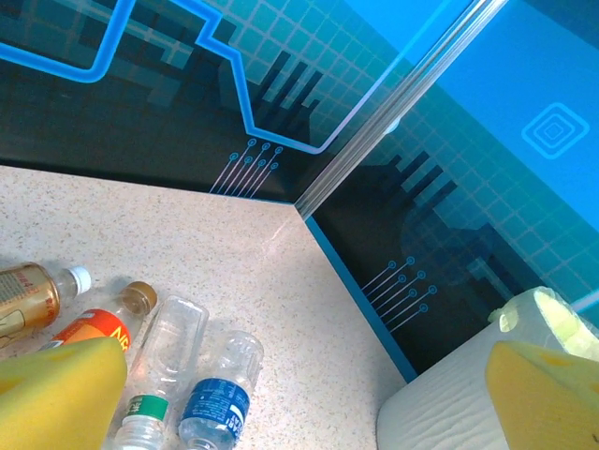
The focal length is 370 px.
Operator: left or right: gripper position relative to the blue-labelled bottle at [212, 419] in the image?
Robot: right
Operator: Gripper fixed: must the green label move left to align with it?
Robot: No
